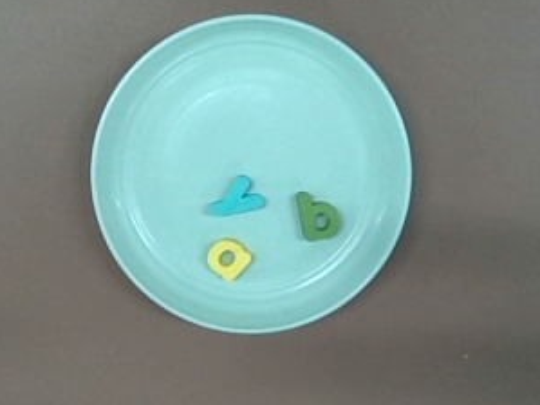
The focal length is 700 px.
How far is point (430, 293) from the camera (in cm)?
47.1
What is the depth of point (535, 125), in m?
0.445
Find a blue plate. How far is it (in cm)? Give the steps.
Position in the image: (260, 100)
Endpoints: (91, 173), (410, 173)
Span in the image = 410 - 91 = 319 px
Real span ≈ 19.8 cm
Distance from the camera = focal length × real span / span in the image = 700 × 19.8 / 319 = 43.4 cm
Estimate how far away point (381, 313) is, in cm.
47.5
